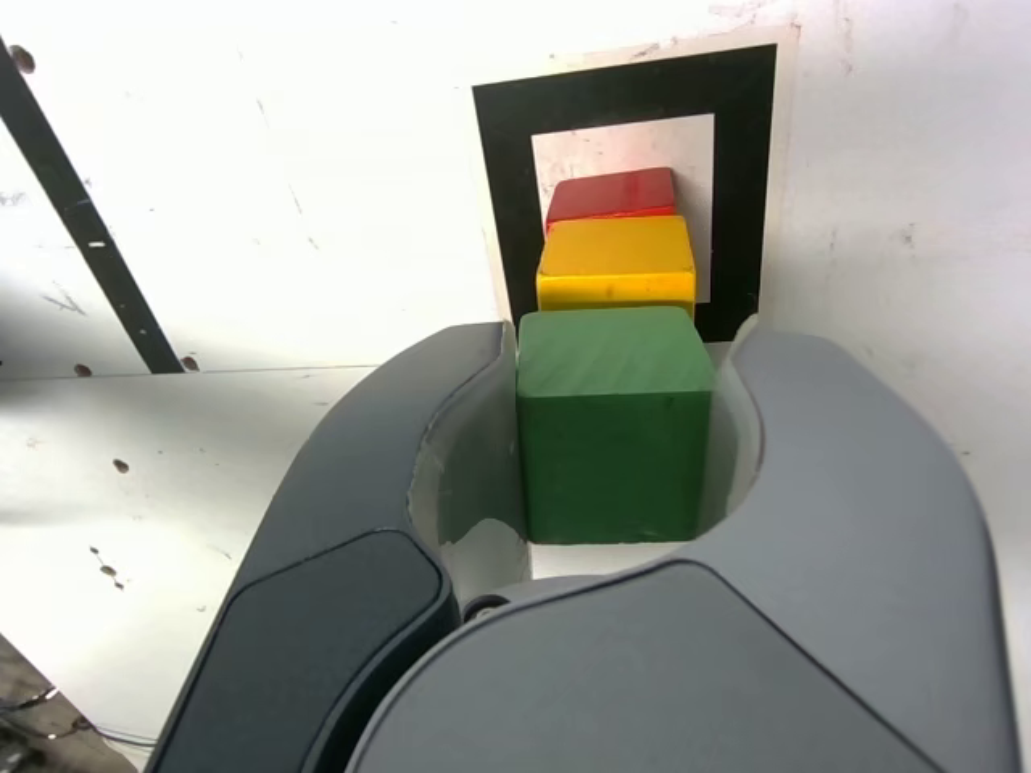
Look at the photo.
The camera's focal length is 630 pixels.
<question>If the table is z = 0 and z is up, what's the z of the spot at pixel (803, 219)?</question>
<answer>0 mm</answer>
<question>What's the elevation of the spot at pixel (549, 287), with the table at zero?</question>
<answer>80 mm</answer>
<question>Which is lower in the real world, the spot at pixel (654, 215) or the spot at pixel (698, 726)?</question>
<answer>the spot at pixel (654, 215)</answer>
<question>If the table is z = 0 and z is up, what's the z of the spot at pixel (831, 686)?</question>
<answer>196 mm</answer>
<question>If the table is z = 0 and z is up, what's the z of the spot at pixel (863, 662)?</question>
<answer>194 mm</answer>
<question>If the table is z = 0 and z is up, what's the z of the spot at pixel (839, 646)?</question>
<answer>193 mm</answer>
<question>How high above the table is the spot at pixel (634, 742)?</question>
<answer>203 mm</answer>
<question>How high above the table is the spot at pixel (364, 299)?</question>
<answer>0 mm</answer>
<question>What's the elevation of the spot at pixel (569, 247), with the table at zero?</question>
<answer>62 mm</answer>
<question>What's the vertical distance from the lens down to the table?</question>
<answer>228 mm</answer>
